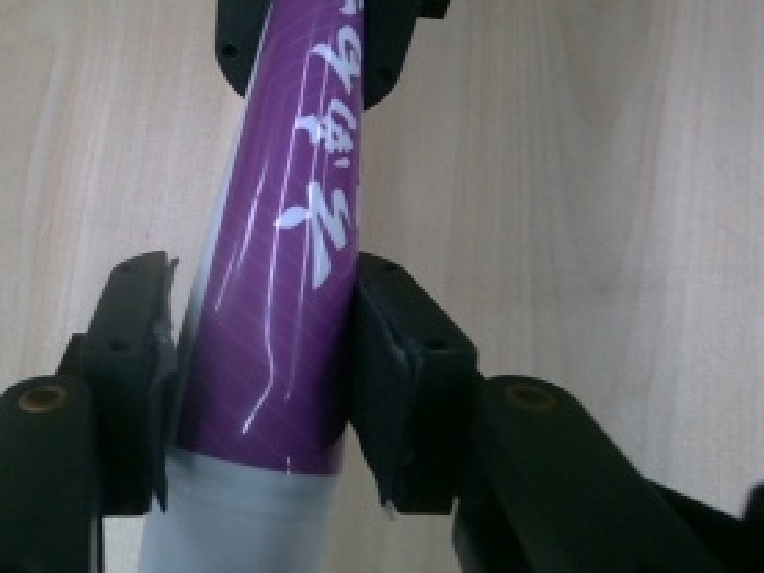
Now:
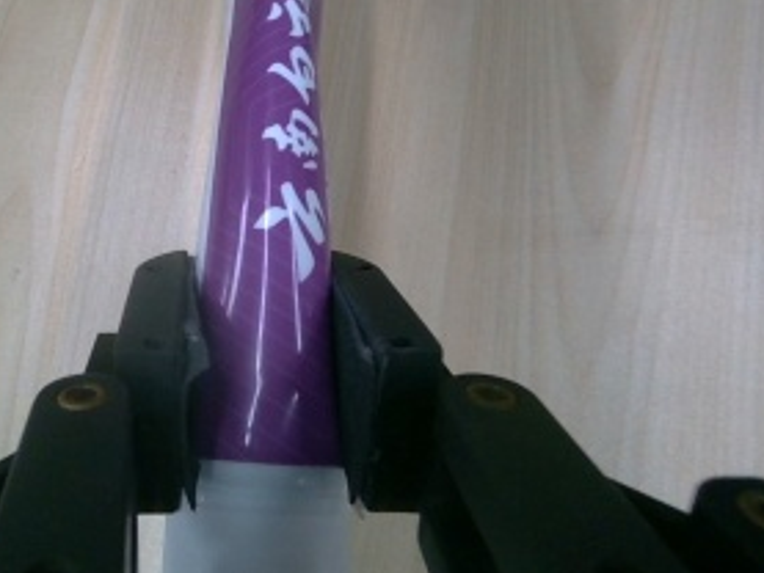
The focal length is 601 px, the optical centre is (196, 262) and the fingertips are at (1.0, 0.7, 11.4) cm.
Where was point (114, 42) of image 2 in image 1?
[79, 95]
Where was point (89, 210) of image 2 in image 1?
[58, 280]
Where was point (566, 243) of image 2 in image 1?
[570, 303]
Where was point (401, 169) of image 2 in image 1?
[389, 225]
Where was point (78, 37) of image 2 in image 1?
[41, 90]
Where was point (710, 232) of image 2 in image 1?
[726, 286]
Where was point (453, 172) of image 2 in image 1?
[445, 227]
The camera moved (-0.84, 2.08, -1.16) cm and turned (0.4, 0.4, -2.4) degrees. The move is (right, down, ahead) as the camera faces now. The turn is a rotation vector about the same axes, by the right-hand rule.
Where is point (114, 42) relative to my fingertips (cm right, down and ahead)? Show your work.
Match in image 1: (79, 95)
Lens distortion: small
With the camera's turn undone = (79, 95) rotated by (-0.4, -0.4, 2.4) degrees = (82, 94)
Parallax in y = 94 - 42 = 52 px
Pixels from centre = 94 - 262 = -168 px
Depth = (focal length * move down - pixels from centre * move ahead) / parallax = (601 * 2.08 - (-168) * (-1.16)) / 52 = (1250.08 - 194.88) / 52 = 1055.2 / 52 = 20.3 cm
Right of the camera = (x - centre x) * depth / focal length = (114 - 196) * 20.3 / 601 = -2.8 cm
Down from the camera = (y - centre y) * depth / focal length = (42 - 262) * 20.3 / 601 = -7.4 cm
From the fingertips = (right, down, depth) - fingertips = (-2.8, -7.4, 20.3) - (1.0, 0.7, 11.4) = (-3.8, -8.1, 8.9) cm
Is that point where the fingertips would close? no
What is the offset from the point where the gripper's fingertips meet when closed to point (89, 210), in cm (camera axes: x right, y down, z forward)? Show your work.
Match in image 1: (58, 280)
Lens distortion: small
With the camera's turn undone = (58, 280) rotated by (-0.4, -0.4, 2.4) degrees = (53, 278)
Parallax in y = 278 - 210 = 68 px
Pixels from centre = 278 - 262 = 16 px
Depth = (focal length * move down - pixels from centre * move ahead) / parallax = (601 * 2.08 - 16 * (-1.16)) / 68 = (1250.08 - (-18.56)) / 68 = 1268.64 / 68 = 18.7 cm
Right of the camera = (x - centre x) * depth / focal length = (89 - 196) * 18.7 / 601 = -3.3 cm
Down from the camera = (y - centre y) * depth / focal length = (210 - 262) * 18.7 / 601 = -1.6 cm
From the fingertips = (right, down, depth) - fingertips = (-3.3, -1.6, 18.7) - (1.0, 0.7, 11.4) = (-4.3, -2.3, 7.3) cm
Is that point where the fingertips would close? no
